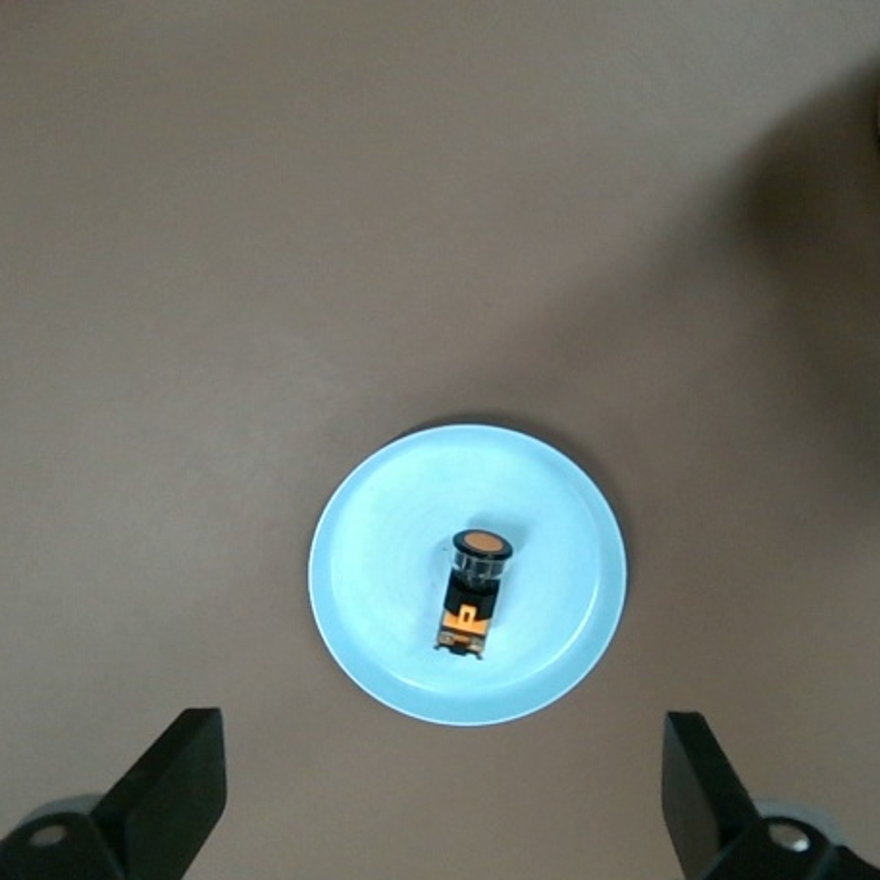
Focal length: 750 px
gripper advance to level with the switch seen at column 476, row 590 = 0.257 m
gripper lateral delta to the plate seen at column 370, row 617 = left 0.063 m
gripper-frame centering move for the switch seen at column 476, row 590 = right 0.002 m / down 0.028 m
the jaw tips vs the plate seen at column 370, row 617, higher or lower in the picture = lower
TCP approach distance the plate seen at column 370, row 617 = 0.286 m
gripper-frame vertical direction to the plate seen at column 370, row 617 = down
